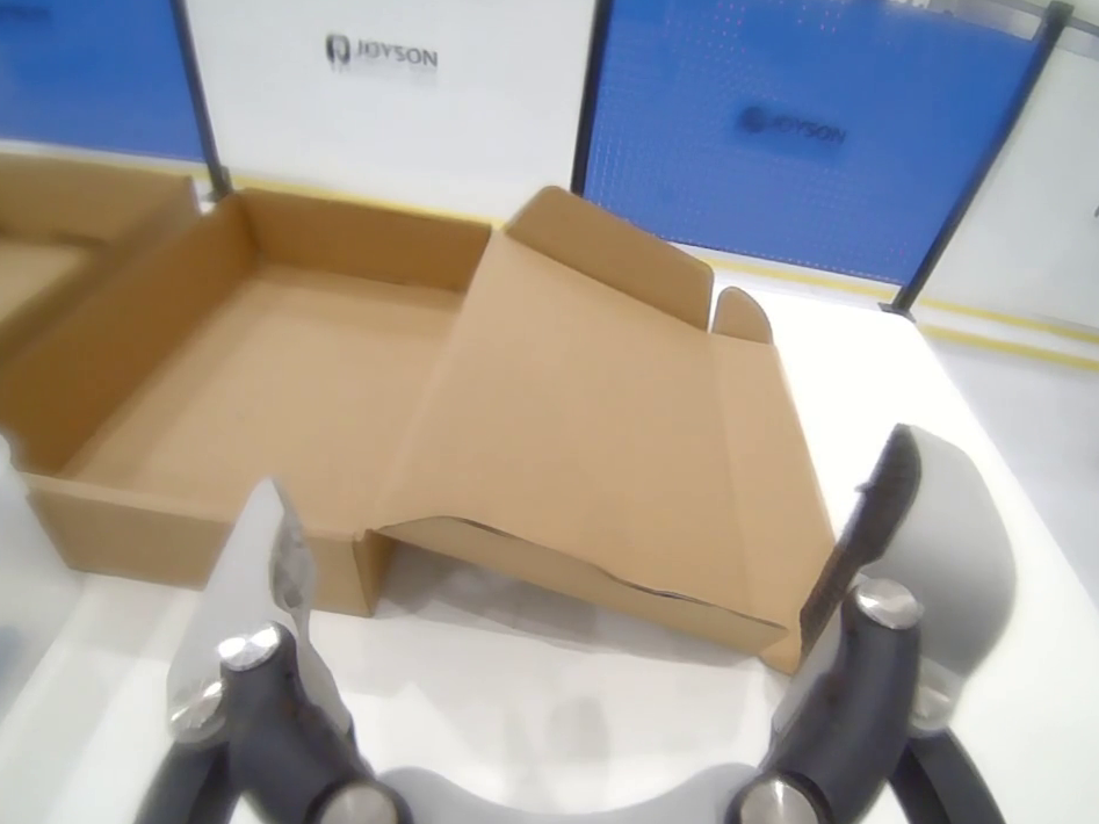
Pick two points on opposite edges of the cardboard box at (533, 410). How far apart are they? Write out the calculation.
True span: about 49.3 cm
Opposite edges: (31, 343), (805, 447)
Apparent span = sqrt((805 - 31)^2 + (447 - 343)^2) = 781 px
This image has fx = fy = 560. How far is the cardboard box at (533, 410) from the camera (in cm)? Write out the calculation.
Distance from the camera = focal length * true span / apparent span = 560 * 49.3 / 781 = 35.3 cm
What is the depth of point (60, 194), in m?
0.444
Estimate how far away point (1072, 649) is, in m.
0.330
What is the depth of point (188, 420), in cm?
35.4
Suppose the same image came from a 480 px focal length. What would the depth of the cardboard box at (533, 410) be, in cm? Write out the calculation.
Distance from the camera = focal length * true span / apparent span = 480 * 49.3 / 781 = 30.3 cm
